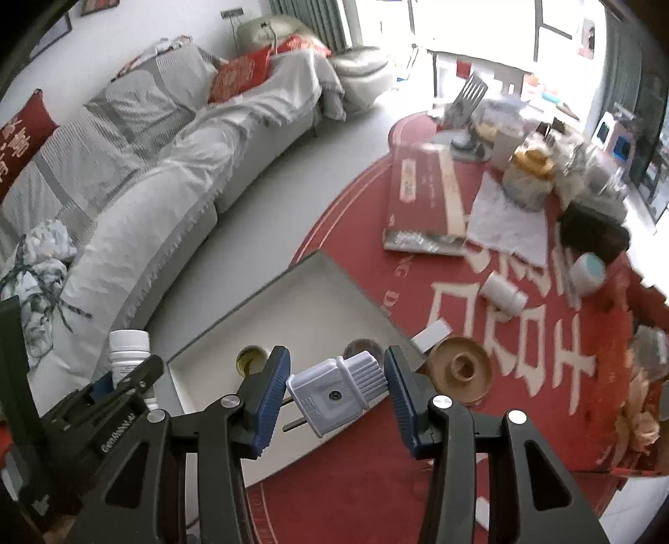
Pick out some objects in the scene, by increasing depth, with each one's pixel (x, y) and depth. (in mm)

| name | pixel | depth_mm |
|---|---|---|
| white plastic bottle | [128, 348] | 151 |
| brown round lid | [458, 368] | 261 |
| white plastic bottle | [506, 296] | 280 |
| jar with yellow lid | [528, 180] | 335 |
| white open box | [313, 309] | 348 |
| white paper sheet | [495, 222] | 371 |

